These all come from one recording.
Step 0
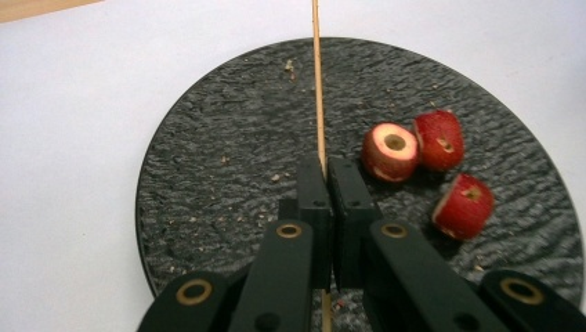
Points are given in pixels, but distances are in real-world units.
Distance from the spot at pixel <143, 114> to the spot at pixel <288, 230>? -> Measured in 3D, the distance from the spot at pixel <288, 230> to the spot at pixel <143, 114> is 16.0 cm.
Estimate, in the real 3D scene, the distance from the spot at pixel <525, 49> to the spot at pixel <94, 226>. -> The estimated distance from the spot at pixel <94, 226> to the spot at pixel <525, 49> is 34.2 cm.
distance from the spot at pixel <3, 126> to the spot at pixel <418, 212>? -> Going straight from the spot at pixel <3, 126> to the spot at pixel <418, 212> covers 24.6 cm.
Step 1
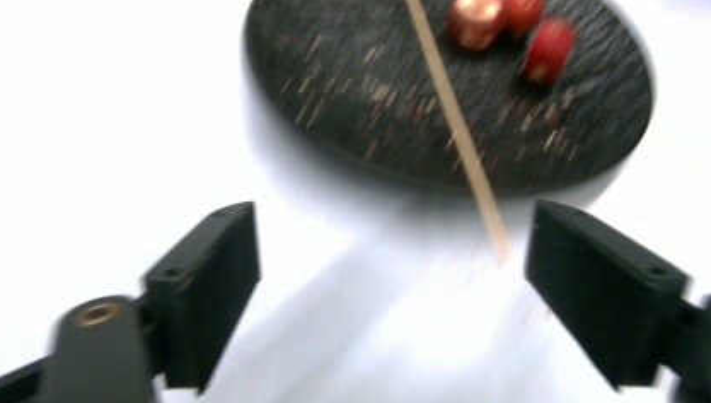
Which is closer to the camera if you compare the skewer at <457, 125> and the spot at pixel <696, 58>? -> When the skewer at <457, 125> and the spot at pixel <696, 58> are compared by distance to the camera, the closer is the skewer at <457, 125>.
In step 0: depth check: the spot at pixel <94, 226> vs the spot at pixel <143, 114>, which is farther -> Comparing the spot at pixel <143, 114> and the spot at pixel <94, 226>, the more distant object is the spot at pixel <143, 114>.
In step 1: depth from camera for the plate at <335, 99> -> The distance between the lens and the plate at <335, 99> is 17.2 cm.
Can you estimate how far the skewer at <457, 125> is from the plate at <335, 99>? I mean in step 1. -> The distance separating the plate at <335, 99> and the skewer at <457, 125> is roughly 5.9 cm.
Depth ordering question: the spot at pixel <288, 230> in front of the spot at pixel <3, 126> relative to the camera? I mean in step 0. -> Yes.
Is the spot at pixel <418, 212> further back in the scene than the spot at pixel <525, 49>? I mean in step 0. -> No.
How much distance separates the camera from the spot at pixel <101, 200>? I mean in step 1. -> Along the camera's viewing axis, the spot at pixel <101, 200> is 15.8 cm out.
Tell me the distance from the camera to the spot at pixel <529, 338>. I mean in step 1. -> Seen from the camera, the spot at pixel <529, 338> lies at a depth of 14.0 cm.
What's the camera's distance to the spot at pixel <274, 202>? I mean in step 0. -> Measured from the camera, the spot at pixel <274, 202> is 15.0 cm away.
